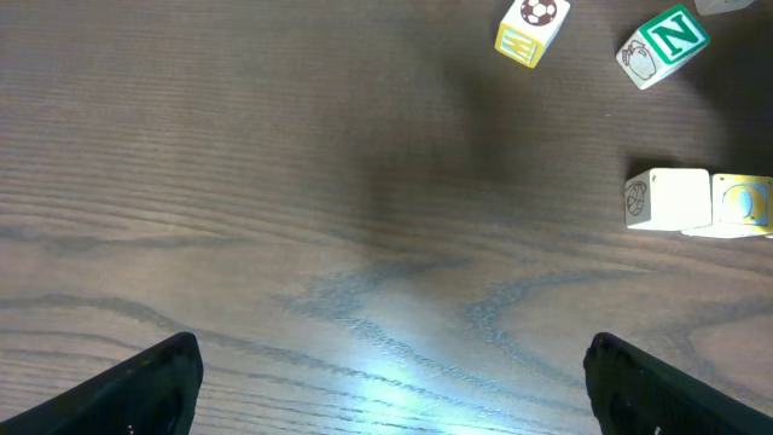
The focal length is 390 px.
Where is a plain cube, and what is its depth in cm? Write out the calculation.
Pixel: (667, 192)
Edges: (667, 168), (667, 230)
Size in pixels = 230 - 168 = 62 px
True size: about 3.3 cm
Depth = focal length * true size / size in pixels = 390 * 3.3 / 62 = 20.8 cm
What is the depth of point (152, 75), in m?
0.291
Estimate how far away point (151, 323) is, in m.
0.264
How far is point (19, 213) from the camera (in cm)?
28.7
